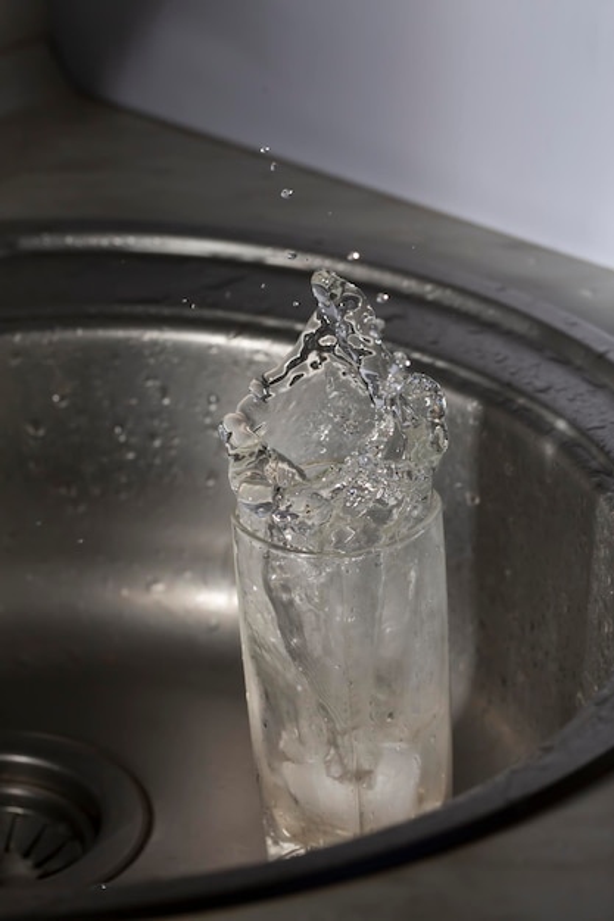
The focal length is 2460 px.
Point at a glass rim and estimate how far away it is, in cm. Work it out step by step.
Pixel: (349, 553)
Edge pixels: (233, 528), (429, 527)
Span in the image = √((429 − 233)² + (528 − 527)²) = 196 px
True span ≈ 6.3 cm
Distance = focal length × true span / span in the image = 2460 × 6.3 / 196 = 79.1 cm
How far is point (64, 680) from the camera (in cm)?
94.6
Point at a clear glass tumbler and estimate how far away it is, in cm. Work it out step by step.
Pixel: (345, 683)
Edge pixels: (336, 842), (351, 553)
Span in the image = √((351 − 336)² + (842 − 553)²) = 289 px
True span ≈ 9.3 cm
Distance = focal length × true span / span in the image = 2460 × 9.3 / 289 = 79.2 cm
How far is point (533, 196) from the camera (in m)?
0.99
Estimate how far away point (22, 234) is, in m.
1.01
